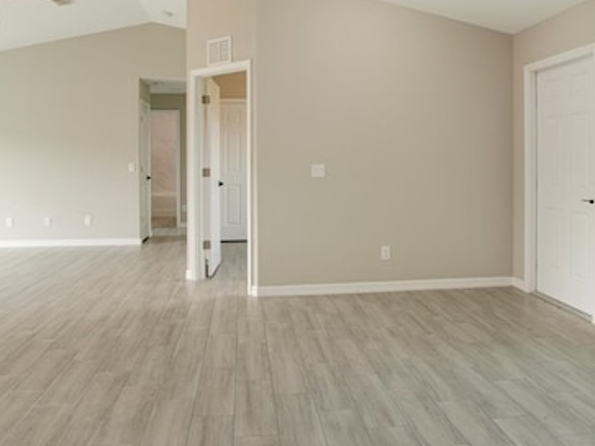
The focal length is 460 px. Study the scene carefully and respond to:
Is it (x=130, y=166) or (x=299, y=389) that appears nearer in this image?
(x=299, y=389)

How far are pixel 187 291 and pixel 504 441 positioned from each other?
126 inches

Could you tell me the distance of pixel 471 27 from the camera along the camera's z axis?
171 inches

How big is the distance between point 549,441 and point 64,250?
21.2 ft

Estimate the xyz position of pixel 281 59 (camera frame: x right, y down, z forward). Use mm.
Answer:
(-151, -1539, 4172)

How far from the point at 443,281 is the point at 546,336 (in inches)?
52.0

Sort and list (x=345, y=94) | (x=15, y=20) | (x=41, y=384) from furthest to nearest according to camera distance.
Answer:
1. (x=15, y=20)
2. (x=345, y=94)
3. (x=41, y=384)

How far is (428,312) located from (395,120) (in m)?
1.80

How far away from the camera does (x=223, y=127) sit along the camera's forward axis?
24.0ft

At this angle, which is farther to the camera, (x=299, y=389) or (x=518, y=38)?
(x=518, y=38)

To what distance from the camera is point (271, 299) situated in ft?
14.2

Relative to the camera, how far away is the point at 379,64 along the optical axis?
4.29 metres

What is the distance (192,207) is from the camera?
4724 millimetres

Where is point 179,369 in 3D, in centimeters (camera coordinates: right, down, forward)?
(-71, 87, 291)

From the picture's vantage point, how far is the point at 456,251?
459cm

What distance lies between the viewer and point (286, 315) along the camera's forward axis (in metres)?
3.87

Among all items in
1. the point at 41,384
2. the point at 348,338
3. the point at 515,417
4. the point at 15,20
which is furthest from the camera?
the point at 15,20

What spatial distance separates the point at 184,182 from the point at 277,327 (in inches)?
234

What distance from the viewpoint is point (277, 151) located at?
4.27 meters

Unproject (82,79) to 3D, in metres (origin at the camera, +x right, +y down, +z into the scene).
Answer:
(-3.22, -2.17, 6.79)

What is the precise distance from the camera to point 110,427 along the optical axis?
229 centimetres

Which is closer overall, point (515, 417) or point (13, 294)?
point (515, 417)

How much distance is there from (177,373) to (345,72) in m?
2.95
